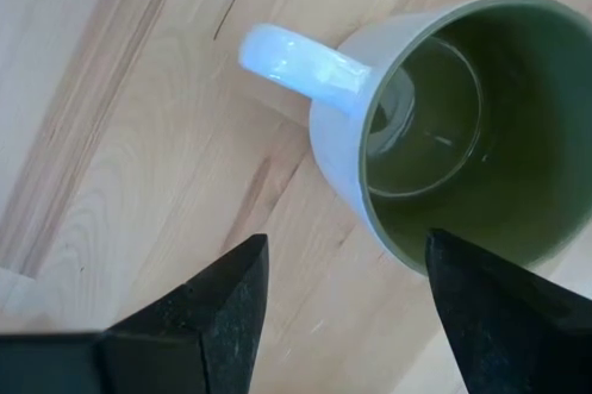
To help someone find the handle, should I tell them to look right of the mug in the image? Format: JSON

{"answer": "no"}

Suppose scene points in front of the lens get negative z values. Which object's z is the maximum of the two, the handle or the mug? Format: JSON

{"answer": "the handle"}

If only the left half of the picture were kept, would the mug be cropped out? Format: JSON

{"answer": "yes"}

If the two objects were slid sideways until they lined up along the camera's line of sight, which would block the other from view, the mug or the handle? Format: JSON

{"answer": "the handle"}

